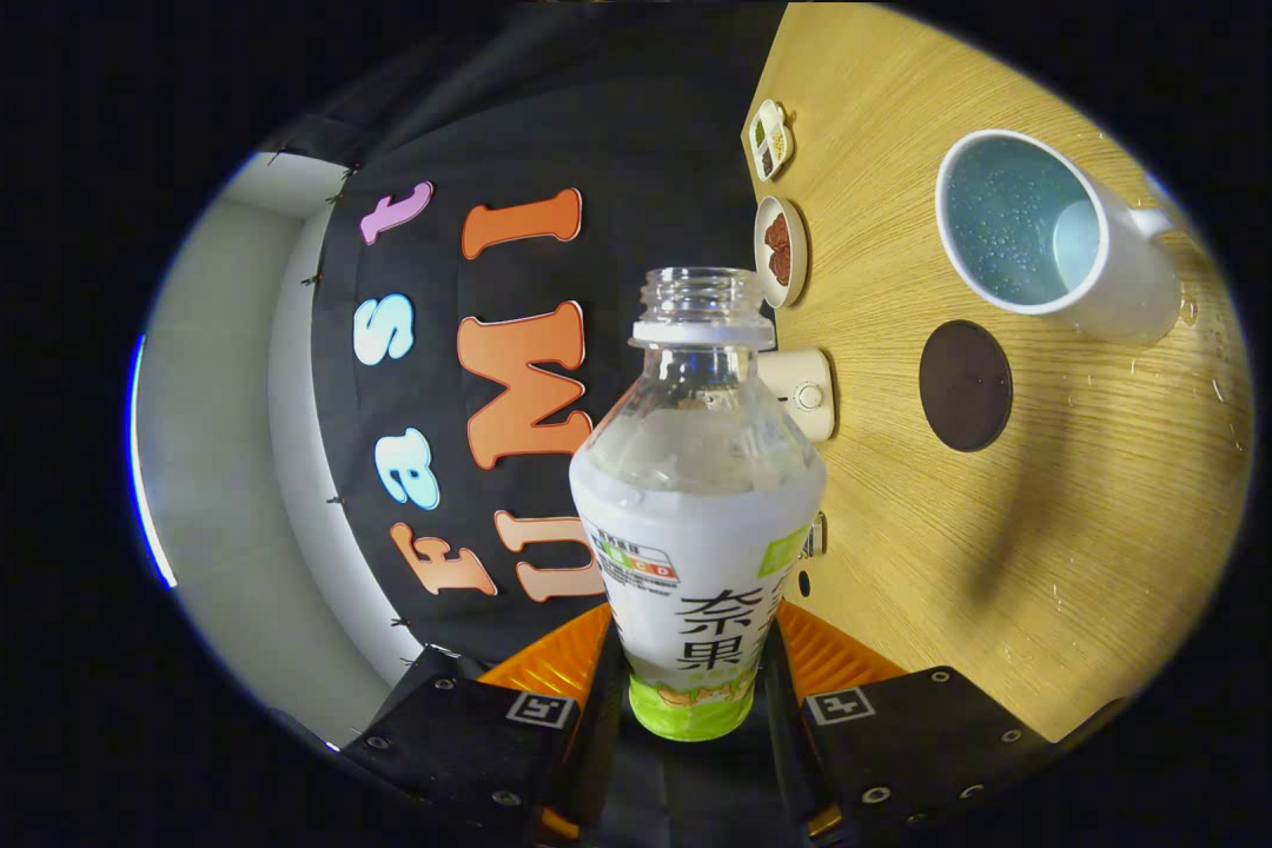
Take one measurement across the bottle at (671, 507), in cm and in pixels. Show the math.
Physical span ≈ 5.6 cm
Endpoints: (586, 531), (824, 465)
Span in the image = √((824 − 586)² + (531 − 465)²) = 247 px
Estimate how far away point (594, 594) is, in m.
0.807
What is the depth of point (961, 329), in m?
0.197
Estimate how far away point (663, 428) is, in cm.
7.9
